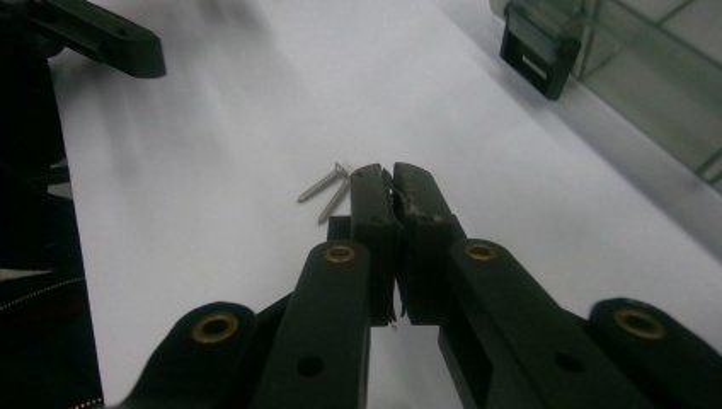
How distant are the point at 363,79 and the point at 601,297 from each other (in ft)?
0.40

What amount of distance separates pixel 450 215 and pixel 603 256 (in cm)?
5.9

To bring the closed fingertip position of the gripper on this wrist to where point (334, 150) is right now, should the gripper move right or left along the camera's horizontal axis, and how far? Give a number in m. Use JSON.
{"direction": "left", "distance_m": 0.020}

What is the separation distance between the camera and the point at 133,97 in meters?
0.23

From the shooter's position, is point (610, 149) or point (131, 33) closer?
point (610, 149)

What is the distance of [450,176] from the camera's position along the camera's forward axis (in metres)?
0.13

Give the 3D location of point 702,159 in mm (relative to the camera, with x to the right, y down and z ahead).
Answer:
(92, -12, 99)

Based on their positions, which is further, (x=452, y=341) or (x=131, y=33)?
(x=131, y=33)

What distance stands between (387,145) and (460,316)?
0.09 meters

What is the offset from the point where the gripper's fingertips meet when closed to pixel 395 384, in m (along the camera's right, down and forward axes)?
(0.003, 0.052, 0.008)

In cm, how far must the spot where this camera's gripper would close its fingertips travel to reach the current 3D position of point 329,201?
4.4

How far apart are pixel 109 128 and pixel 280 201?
15.0cm

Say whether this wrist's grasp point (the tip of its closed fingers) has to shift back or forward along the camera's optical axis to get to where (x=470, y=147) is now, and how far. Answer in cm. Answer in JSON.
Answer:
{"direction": "forward", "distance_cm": 2.2}

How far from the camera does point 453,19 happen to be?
154 millimetres

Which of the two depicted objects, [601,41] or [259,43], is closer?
[601,41]

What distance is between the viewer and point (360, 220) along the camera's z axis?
8.1 cm

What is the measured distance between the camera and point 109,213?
0.681ft

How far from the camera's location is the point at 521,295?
0.06 meters

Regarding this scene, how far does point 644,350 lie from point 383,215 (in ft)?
0.16

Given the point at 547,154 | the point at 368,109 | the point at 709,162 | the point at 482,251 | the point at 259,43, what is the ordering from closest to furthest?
the point at 482,251 < the point at 709,162 < the point at 547,154 < the point at 368,109 < the point at 259,43

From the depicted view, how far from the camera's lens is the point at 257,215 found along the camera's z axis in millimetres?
165

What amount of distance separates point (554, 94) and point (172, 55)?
0.716 ft

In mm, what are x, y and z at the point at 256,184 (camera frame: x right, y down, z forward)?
(-48, -9, 170)

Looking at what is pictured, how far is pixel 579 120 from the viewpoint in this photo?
122mm

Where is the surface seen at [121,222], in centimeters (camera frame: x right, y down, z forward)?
(-13.1, 1.0, 20.1)

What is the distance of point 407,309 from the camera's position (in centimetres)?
8.2

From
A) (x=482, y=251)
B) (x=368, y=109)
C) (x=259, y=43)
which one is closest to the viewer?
(x=482, y=251)
